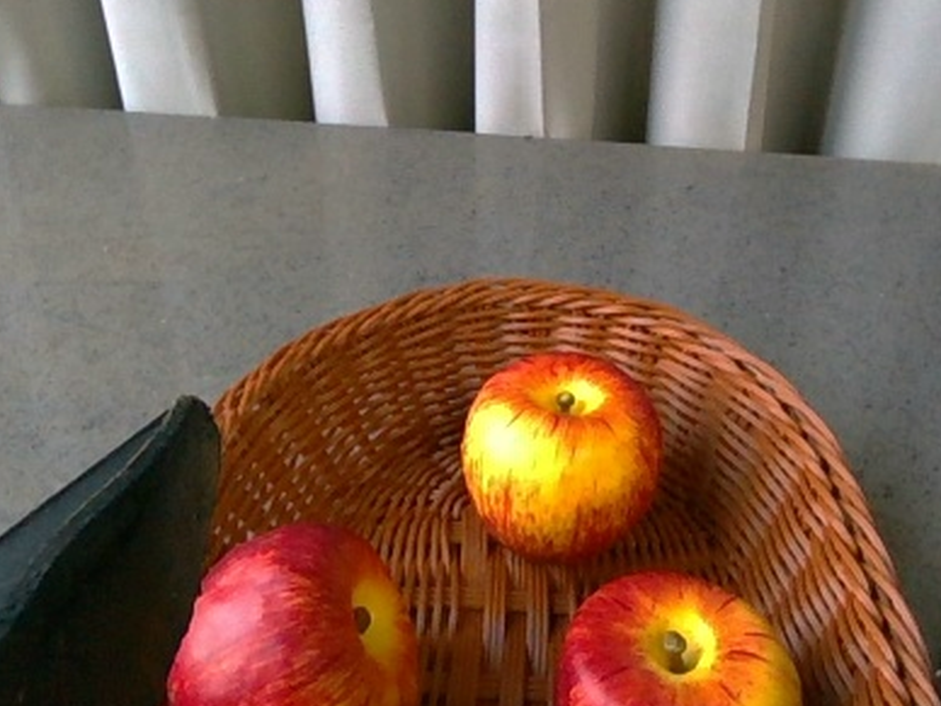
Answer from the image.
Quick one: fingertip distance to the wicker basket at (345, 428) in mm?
314 mm.

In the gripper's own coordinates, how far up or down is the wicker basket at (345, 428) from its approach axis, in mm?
201 mm down.

